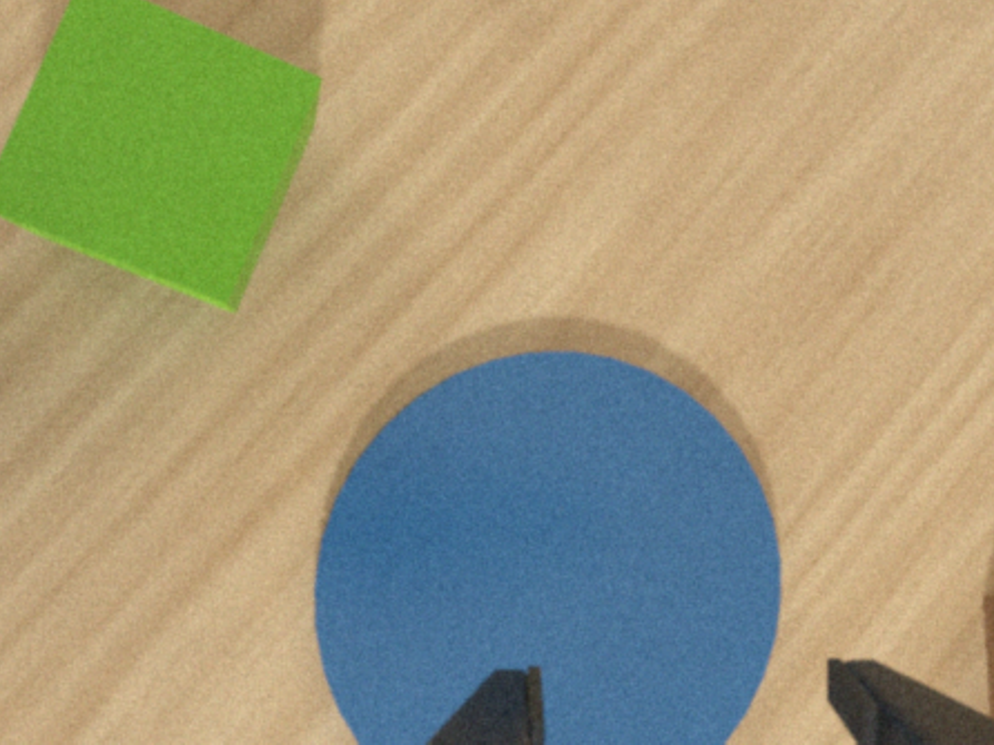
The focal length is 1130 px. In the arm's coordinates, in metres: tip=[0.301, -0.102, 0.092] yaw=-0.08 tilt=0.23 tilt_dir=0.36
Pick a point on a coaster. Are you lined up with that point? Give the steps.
Coaster: at (551, 558)
Where the gripper would land: (573, 593)
Error right in the image ≈ -0.005 m
Error up in the image ≈ 0.008 m
Image right, in the arm's axes = (cos(yaw), sin(yaw)) = (cos(-0.08), sin(-0.08)) = (0.997, -0.080)
Image up, in the arm's axes = (-sin(yaw), cos(yaw)) = (0.080, 0.997)
Move = error right × image right + error up × image up = -0.005 × (0.997, -0.080) + 0.008 × (0.080, 0.997) = (-0.004, 0.008) m
Goal = tip + move = (0.301, -0.102) + (-0.004, 0.008) = (0.297, -0.094) m
Length of the move = √((-0.004)² + 0.008²) = 0.009 m
Lined up (within 0.02 m)? 0.009 < 0.02, so yes
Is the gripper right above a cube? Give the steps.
Cube: at (154, 146)
Where the gripper would land: (573, 593)
Error right in the image ≈ -0.077 m
Error up in the image ≈ 0.085 m
Image right, in the arm's axes = (cos(yaw), sin(yaw)) = (cos(-0.08), sin(-0.08)) = (0.997, -0.080)
Image up, in the arm's axes = (-sin(yaw), cos(yaw)) = (0.080, 0.997)
Move = error right × image right + error up × image up = -0.077 × (0.997, -0.080) + 0.085 × (0.080, 0.997) = (-0.070, 0.091) m
Goal = tip + move = (0.301, -0.102) + (-0.070, 0.091) = (0.231, -0.011) m
Length of the move = √((-0.070)² + 0.091²) = 0.115 m
Lined up (within 0.02 m)? 0.115 ≥ 0.02, so no
